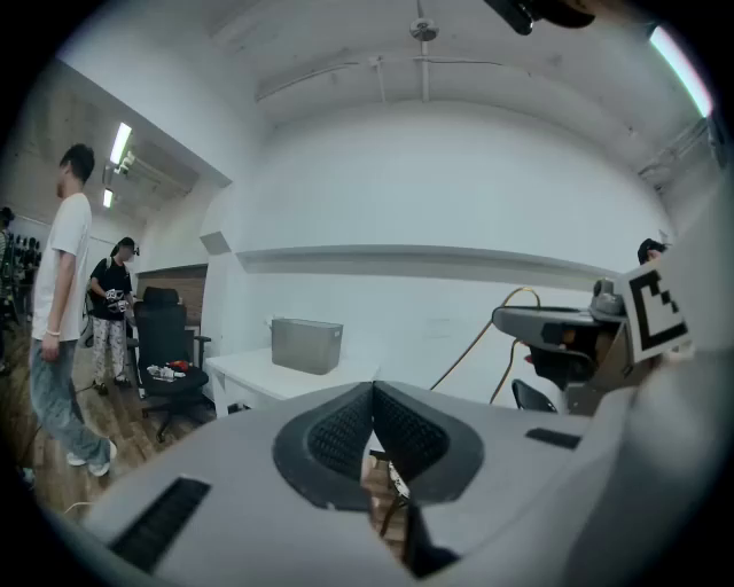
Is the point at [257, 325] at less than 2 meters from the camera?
yes
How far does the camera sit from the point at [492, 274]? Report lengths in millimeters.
972 millimeters
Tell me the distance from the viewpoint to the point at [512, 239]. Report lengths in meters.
0.829 meters
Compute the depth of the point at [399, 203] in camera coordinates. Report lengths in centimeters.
100.1 centimeters
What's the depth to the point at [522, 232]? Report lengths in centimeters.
81.8 centimeters
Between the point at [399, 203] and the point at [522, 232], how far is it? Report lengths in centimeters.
79.0 centimeters
